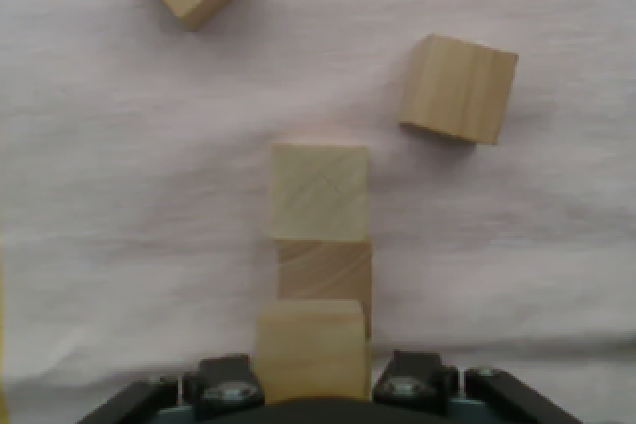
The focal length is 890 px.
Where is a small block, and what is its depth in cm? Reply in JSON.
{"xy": [325, 268], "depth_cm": 27.9}
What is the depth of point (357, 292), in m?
0.280
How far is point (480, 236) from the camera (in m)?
0.308
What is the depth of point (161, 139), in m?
0.307
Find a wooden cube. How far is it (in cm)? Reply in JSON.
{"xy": [318, 169], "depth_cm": 28.0}
